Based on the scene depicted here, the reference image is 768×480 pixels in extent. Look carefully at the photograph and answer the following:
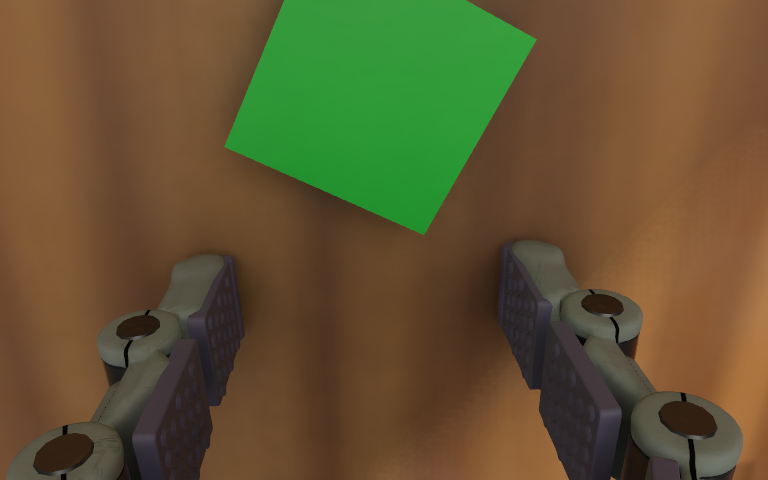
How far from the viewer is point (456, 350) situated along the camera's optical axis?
0.532ft

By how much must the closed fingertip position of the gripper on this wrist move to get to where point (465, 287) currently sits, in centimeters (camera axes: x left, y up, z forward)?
(-2.3, 0.7, 1.5)

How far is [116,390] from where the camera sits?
0.344ft

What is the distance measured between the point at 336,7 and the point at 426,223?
0.150ft

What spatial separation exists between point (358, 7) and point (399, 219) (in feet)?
0.138

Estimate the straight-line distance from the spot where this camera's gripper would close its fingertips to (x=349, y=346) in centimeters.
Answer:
2.4

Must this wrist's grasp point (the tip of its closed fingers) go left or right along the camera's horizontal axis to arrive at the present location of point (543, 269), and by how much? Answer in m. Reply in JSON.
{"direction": "right", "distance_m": 0.037}

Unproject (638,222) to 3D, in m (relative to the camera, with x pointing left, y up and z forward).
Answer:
(-0.060, 0.004, 0.149)

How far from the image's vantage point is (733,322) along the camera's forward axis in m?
0.163

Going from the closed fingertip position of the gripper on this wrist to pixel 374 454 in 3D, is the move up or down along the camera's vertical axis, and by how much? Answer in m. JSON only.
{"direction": "down", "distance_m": 0.042}

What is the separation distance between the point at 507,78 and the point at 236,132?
5.3cm

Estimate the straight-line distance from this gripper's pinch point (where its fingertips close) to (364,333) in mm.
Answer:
20

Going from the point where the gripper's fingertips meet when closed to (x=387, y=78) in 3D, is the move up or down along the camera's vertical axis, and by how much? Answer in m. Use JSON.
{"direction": "up", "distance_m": 0.049}

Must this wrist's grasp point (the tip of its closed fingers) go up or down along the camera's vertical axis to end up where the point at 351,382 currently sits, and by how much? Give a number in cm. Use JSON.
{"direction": "down", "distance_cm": 1.9}

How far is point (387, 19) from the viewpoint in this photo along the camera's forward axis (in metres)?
0.113

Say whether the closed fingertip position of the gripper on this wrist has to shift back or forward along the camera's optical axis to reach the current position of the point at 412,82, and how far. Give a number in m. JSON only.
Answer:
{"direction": "back", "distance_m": 0.021}

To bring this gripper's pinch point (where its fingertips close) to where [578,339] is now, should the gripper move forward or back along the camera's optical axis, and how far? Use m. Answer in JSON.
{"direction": "back", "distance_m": 0.021}

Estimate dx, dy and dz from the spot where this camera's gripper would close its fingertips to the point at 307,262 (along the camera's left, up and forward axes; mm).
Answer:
(16, 13, 10)

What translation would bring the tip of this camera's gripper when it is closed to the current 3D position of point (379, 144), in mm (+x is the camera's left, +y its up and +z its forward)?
(-2, 37, -16)

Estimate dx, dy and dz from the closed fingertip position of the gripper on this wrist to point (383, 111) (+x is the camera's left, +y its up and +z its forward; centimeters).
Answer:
(-0.2, 4.3, -1.9)
